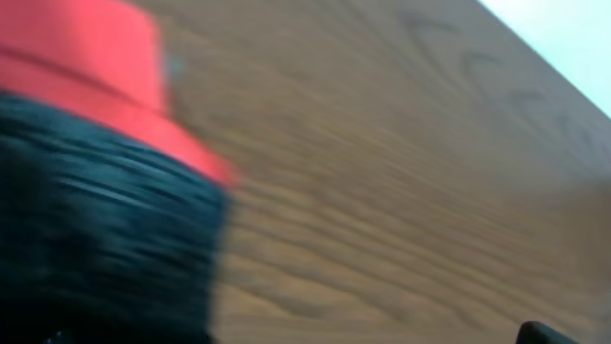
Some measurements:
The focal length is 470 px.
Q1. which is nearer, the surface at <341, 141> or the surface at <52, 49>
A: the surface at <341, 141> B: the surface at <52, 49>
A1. B

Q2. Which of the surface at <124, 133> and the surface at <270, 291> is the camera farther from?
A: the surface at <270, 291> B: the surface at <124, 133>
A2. A

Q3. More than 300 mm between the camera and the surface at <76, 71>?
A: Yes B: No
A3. B

